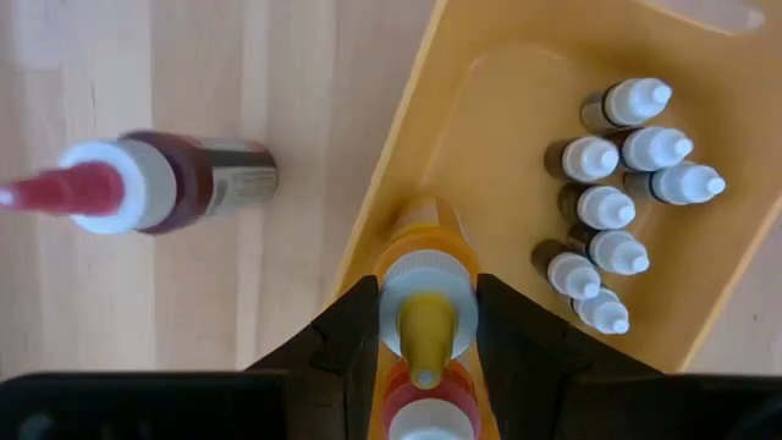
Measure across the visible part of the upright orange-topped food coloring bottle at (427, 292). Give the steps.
Actual size ≈ 2.2 cm
Endpoints: (381, 292), (473, 292)
Size in the image = 473 - 381 = 92 px
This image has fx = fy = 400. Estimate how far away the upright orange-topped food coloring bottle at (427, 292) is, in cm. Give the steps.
Depth = focal length * actual size / size in the image = 400 * 2.2 / 92 = 9.6 cm
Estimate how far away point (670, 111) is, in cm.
17.9
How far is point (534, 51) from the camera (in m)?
0.18
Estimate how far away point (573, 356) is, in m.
0.06
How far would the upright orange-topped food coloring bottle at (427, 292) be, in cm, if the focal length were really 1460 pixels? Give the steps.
Depth = focal length * actual size / size in the image = 1460 * 2.2 / 92 = 34.9 cm
